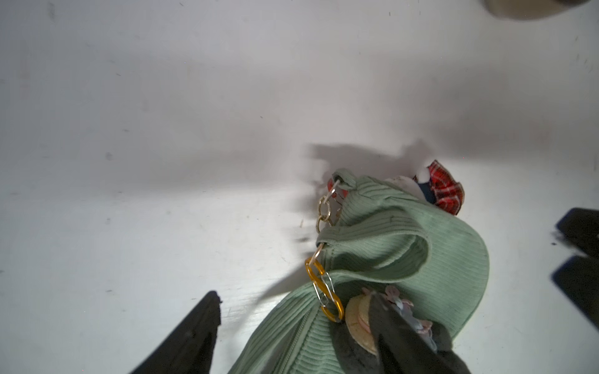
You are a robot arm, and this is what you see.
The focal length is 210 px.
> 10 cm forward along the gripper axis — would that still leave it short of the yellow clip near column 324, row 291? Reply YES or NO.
NO
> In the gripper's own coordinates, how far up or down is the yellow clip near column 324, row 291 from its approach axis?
6.9 cm down
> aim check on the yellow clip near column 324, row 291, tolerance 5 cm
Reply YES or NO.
NO
